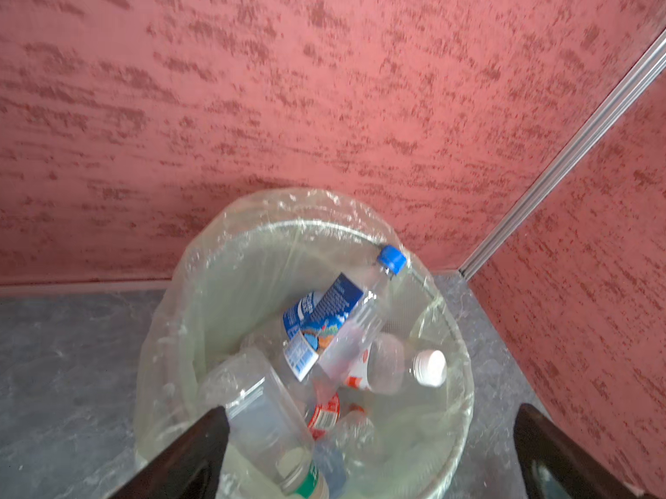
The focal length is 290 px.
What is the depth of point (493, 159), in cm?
61.3
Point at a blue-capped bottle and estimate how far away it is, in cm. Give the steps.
Location: (343, 323)
Opposite edges: (301, 382), (397, 249)
Size in pixels = √((397 - 301)² + (382 - 249)²) = 164 px
True size ≈ 16.7 cm
Distance from the camera = focal length · true size / size in pixels = 290 · 16.7 / 164 = 29.5 cm
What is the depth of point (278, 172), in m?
0.446
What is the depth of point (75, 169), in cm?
34.9
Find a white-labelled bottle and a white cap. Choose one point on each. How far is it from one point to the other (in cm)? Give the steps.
White-labelled bottle: pixel (381, 372), depth ≈ 31.9 cm
White cap: pixel (430, 361), depth ≈ 29.1 cm
Difference across the image ≈ 5.2 cm
Depth difference = 31.9 - 29.1 = 2.8 cm
Total distance = √(difference across the image² + depth difference²) = √(5.2² + 2.8²) = 5.9 cm
